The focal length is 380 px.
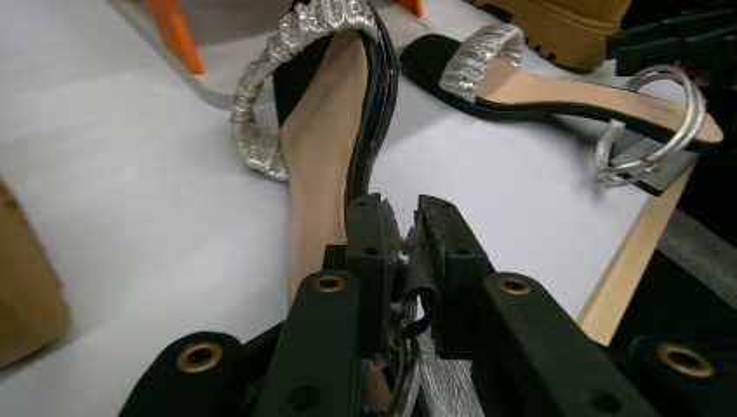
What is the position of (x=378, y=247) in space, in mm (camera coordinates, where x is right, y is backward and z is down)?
(2, -83, 9)

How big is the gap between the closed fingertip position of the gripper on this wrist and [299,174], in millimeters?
94

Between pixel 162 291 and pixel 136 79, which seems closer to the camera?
pixel 162 291

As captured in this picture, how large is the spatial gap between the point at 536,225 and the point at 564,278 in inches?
1.55

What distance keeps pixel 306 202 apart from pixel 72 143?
0.133m

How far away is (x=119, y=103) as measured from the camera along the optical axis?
226 mm

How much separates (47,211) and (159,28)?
0.140 meters

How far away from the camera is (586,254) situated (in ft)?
0.781

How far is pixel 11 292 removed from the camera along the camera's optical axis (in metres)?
0.110

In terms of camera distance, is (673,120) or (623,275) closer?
(623,275)

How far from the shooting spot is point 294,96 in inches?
7.84

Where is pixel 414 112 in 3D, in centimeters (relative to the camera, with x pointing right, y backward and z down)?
(3.6, -29.3, -7.5)

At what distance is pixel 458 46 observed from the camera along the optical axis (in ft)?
1.101

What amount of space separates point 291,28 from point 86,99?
0.481 ft

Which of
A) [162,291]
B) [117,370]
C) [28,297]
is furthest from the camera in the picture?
[162,291]

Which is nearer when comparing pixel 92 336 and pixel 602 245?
pixel 92 336

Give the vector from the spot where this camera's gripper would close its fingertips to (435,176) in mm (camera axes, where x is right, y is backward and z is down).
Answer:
(35, -138, -29)

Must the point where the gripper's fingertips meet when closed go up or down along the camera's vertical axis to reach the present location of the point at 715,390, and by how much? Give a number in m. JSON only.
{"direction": "down", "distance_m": 0.018}

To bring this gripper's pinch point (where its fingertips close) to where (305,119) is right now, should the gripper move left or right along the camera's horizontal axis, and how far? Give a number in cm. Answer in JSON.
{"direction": "left", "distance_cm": 4.2}

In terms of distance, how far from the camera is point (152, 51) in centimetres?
26.5

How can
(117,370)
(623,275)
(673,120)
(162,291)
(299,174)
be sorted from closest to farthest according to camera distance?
(117,370) < (162,291) < (299,174) < (623,275) < (673,120)

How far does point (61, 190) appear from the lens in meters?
0.182

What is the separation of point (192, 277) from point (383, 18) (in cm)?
30.6

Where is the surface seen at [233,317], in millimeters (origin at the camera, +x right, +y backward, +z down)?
(-58, -163, 47)

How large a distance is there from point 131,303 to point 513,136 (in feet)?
0.916

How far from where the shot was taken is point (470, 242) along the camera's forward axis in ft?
0.279

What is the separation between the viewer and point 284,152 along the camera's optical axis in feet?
0.679
